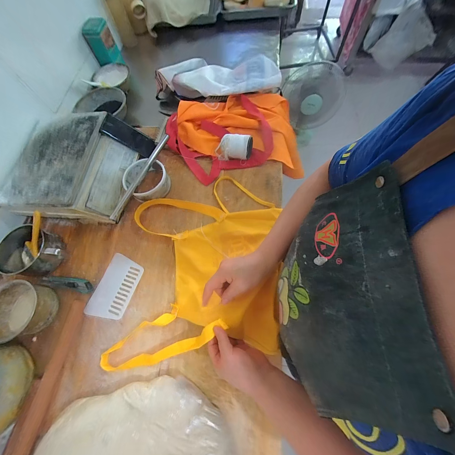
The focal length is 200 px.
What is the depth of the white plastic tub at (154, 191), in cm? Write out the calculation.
Edges: (122, 180), (170, 180)
Real size across the line of sight ≈ 15.1 cm
Apparent size = 170 - 122 = 48 px
Distance = focal length * real size / apparent size = 200 * 15.1 / 48 = 62.9 cm
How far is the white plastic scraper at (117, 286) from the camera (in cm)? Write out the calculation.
Edges: (130, 259), (101, 318)
Real size across the line of sight ≈ 17.5 cm
Apparent size = sqrt((130 - 101)^2 + (318 - 259)^2) = 66 px
Distance = focal length * real size / apparent size = 200 * 17.5 / 66 = 53.0 cm
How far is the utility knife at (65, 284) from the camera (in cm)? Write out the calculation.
Edges: (42, 278), (93, 288)
Real size across the line of sight ≈ 13.9 cm
Apparent size = sqrt((93 - 42)^2 + (288 - 278)^2) = 52 px
Distance = focal length * real size / apparent size = 200 * 13.9 / 52 = 53.5 cm
